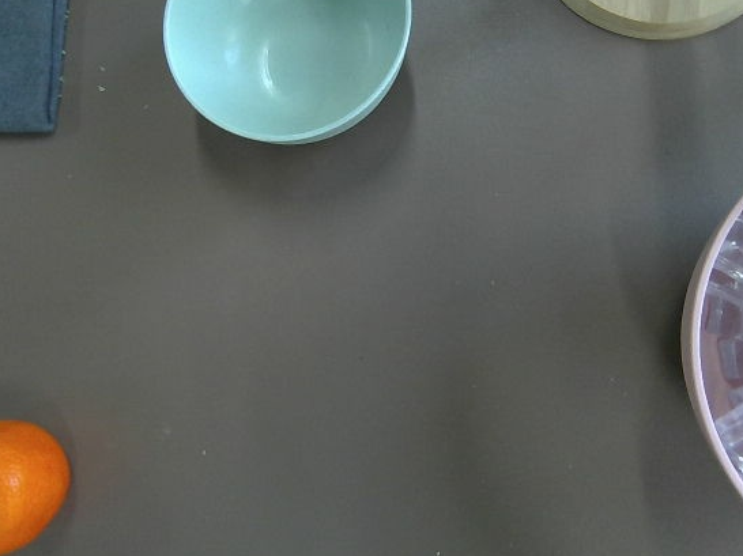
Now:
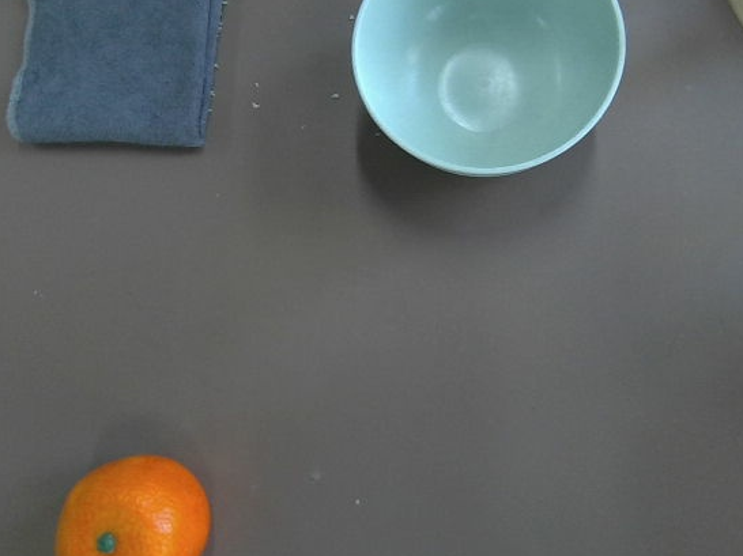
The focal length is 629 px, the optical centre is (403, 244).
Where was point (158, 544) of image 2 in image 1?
[3, 496]
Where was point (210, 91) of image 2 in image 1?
[58, 77]
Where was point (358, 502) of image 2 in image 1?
[205, 453]
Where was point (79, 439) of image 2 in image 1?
out of view
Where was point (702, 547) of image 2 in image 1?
[514, 476]
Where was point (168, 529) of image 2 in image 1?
[13, 483]
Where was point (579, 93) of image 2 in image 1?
[386, 59]
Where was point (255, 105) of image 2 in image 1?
[101, 88]
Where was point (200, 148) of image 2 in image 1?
[51, 133]
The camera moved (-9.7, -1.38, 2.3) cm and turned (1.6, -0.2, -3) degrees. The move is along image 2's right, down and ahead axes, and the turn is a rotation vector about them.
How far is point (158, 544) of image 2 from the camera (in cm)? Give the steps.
In image 1: (3, 496)
Lens distortion: small
Corrected for the turn = (3, 496) rotated by (-1.6, 0.2, 3) degrees = (-12, 494)
Shift in x = -12 − 158 = -170 px
Pixels from centre = -12 − 403 = -415 px
Depth = (focal length × move right − pixels from centre × move ahead) / shift = (629 × (-9.7) − (-415) × 2.3) / (-170) = (-6101.3 − (-954.5)) / (-170) = -5146.8 / (-170) = 30.3 cm
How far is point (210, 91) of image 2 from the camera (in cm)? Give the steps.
In image 1: (58, 77)
Lens distortion: small
Corrected for the turn = (58, 77) rotated by (-1.6, 0.2, 3) degrees = (72, 78)
Shift in x = 72 − 210 = -138 px
Pixels from centre = 72 − 403 = -331 px
Depth = (focal length × move right − pixels from centre × move ahead) / shift = (629 × (-9.7) − (-331) × 2.3) / (-138) = (-6101.3 − (-761.3)) / (-138) = -5340 / (-138) = 38.7 cm
